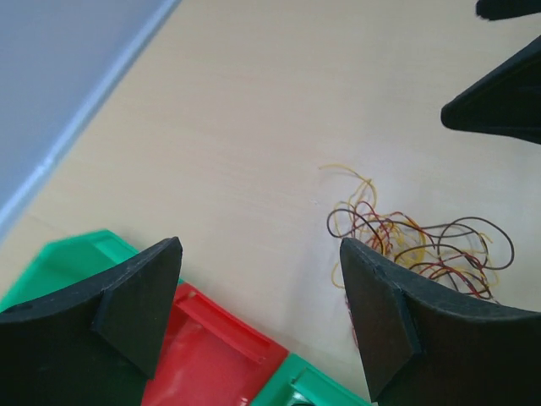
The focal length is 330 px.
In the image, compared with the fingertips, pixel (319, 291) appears lower.
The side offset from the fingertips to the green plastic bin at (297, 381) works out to 1 in to the right.
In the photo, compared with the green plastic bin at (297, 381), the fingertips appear higher.
